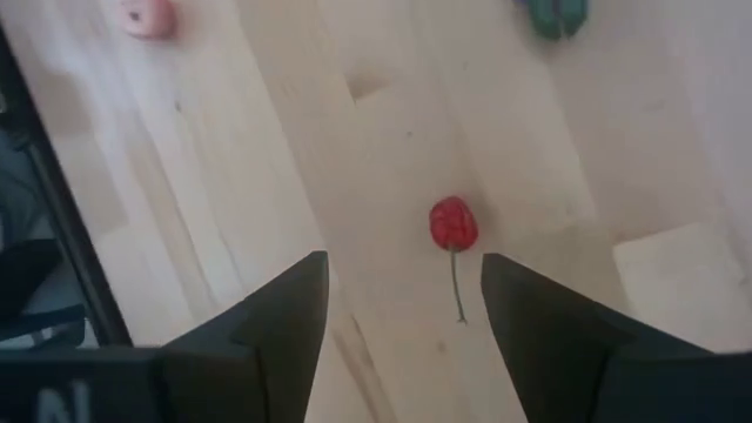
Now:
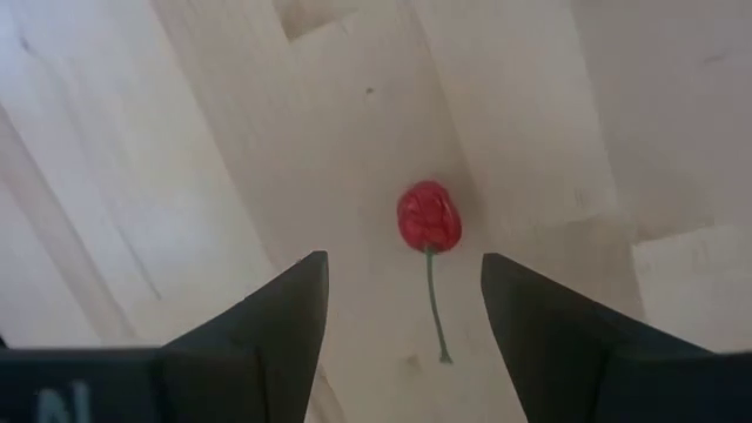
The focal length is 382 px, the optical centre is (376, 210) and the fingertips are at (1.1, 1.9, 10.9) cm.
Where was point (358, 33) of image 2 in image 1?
[403, 95]
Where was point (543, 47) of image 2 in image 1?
[532, 104]
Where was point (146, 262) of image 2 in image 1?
[240, 265]
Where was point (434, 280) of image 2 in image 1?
[456, 271]
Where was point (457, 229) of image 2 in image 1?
[474, 231]
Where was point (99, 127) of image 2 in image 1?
[219, 165]
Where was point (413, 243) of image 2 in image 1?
[440, 243]
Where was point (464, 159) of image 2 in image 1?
[478, 183]
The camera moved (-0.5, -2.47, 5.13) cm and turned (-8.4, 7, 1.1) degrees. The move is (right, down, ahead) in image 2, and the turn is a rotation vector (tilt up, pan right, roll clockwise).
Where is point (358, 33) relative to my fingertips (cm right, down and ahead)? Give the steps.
Same point in image 1: (403, 95)
Lens distortion: small
With the camera's turn undone = (403, 95) rotated by (8.4, -7, -1.1) degrees = (353, 31)
Parallax in x = 353 - 358 = -5 px, too small to triangulate
Depth ≈ 13.6 cm
Right of the camera = (x - centre x) * depth / focal length = (358 - 376) * 13.6 / 382 = -0.6 cm
Down from the camera = (y - centre y) * depth / focal length = (33 - 210) * 13.6 / 382 = -6.3 cm
From the fingertips = (right, down, depth) - fingertips = (-0.6, -6.3, 13.6) - (1.1, 1.9, 10.9) = (-1.7, -8.2, 2.7) cm
Would the fingertips close on that exact spot? no
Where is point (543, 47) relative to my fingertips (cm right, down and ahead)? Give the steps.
Same point in image 1: (532, 104)
Lens distortion: small
With the camera's turn undone = (532, 104) rotated by (8.4, -7, -1.1) degrees = (484, 44)
Parallax in x = 484 - 543 = -59 px
Pixels from centre = 484 - 376 = 108 px
Depth = (focal length * move right - pixels from centre * move ahead) / parallax = (382 * (-0.5) - 108 * 5.13) / (-59) = (-191 - 554.04) / (-59) = -745.04 / (-59) = 12.6 cm
Right of the camera = (x - centre x) * depth / focal length = (543 - 376) * 12.6 / 382 = 5.5 cm
Down from the camera = (y - centre y) * depth / focal length = (47 - 210) * 12.6 / 382 = -5.4 cm
From the fingertips = (right, down, depth) - fingertips = (5.5, -5.4, 12.6) - (1.1, 1.9, 10.9) = (4.4, -7.3, 1.7) cm
Would the fingertips close on that exact spot? no
